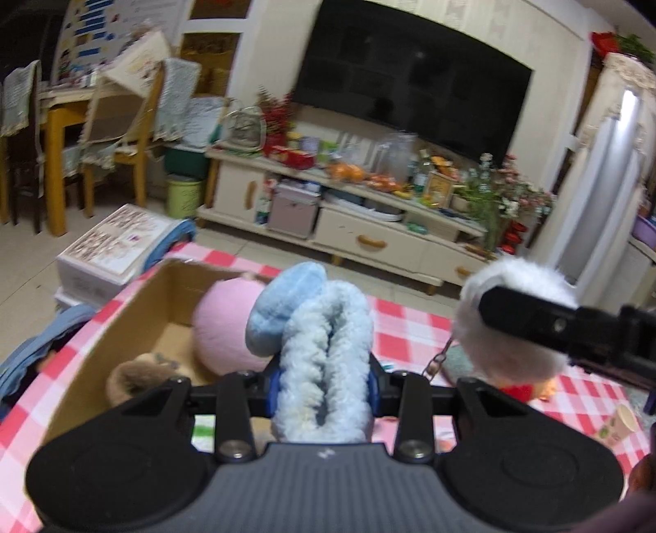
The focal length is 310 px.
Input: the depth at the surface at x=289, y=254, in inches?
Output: 57.3in
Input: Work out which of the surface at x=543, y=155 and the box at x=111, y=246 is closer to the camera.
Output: the box at x=111, y=246
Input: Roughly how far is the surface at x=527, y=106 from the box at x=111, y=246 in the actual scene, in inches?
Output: 73.3in
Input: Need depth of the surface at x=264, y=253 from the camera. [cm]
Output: 140.4cm
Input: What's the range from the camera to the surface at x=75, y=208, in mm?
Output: 1285mm
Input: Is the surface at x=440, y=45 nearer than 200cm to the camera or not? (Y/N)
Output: Y
